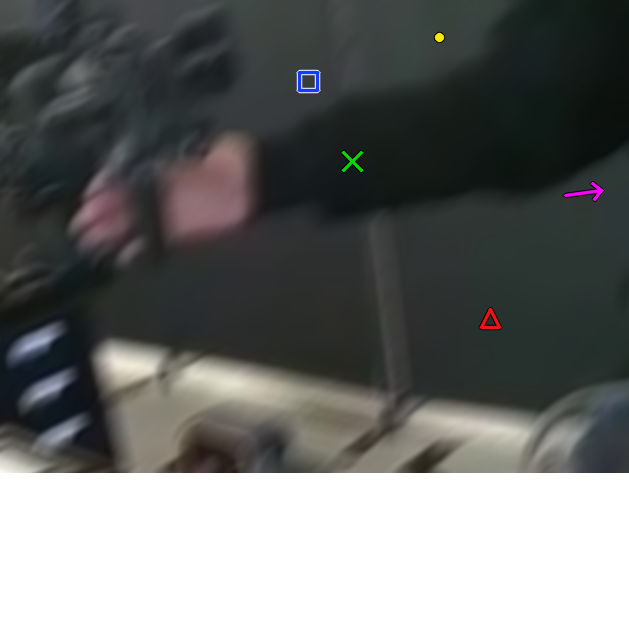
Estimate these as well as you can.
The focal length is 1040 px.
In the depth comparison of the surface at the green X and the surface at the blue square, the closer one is the surface at the green X.
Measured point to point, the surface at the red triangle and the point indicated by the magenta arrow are 1.3 feet apart.
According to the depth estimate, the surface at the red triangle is 7.7 feet from the camera.
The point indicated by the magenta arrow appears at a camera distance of 6.9 feet.
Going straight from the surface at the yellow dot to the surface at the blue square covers 1.1 feet.
